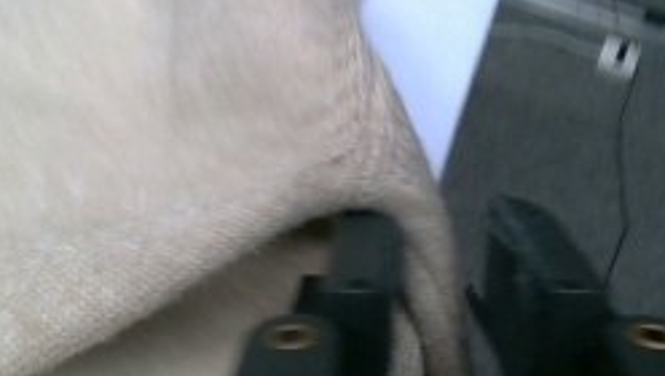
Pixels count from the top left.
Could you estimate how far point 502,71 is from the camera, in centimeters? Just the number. 105.5
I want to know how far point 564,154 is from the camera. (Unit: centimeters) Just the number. 96.4
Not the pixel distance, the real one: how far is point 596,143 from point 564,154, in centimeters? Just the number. 6.7
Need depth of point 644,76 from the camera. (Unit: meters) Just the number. 1.055
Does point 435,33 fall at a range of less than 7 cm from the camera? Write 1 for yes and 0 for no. 0
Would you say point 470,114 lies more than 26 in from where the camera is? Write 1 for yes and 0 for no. 1
